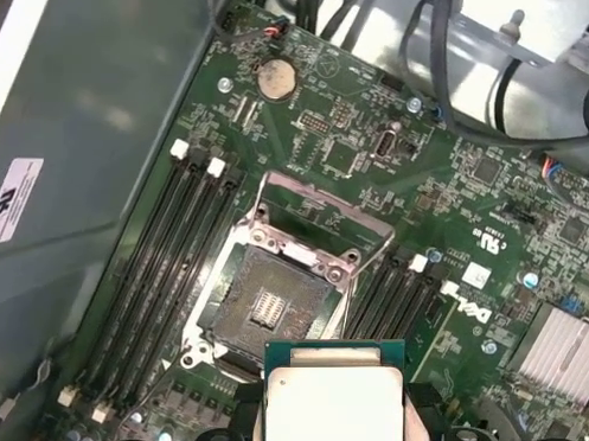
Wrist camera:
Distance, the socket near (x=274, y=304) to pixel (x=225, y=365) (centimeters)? Between the socket near (x=274, y=304) and pixel (x=225, y=365), the distance is 4.5 cm.
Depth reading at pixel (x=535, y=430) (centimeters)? The distance from the camera to pixel (x=535, y=430) is 26.7 cm.
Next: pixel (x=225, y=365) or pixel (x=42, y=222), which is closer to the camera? Depth-wise, of pixel (x=225, y=365) and pixel (x=42, y=222), the nearer is pixel (x=42, y=222).
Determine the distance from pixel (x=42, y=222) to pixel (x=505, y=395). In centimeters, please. The distance of pixel (x=42, y=222) from pixel (x=505, y=395) is about 25.4 cm.
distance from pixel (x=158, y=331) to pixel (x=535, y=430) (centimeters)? A string stretched from pixel (x=158, y=331) to pixel (x=535, y=430) would measure 22.5 cm.
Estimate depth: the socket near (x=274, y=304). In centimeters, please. The socket near (x=274, y=304) has a depth from the camera of 26.0 cm.
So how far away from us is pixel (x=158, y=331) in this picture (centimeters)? Pixel (x=158, y=331) lies at roughly 26.6 cm from the camera.
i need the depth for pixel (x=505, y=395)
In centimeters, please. The distance between the lens and pixel (x=505, y=395) is 26.5 cm.
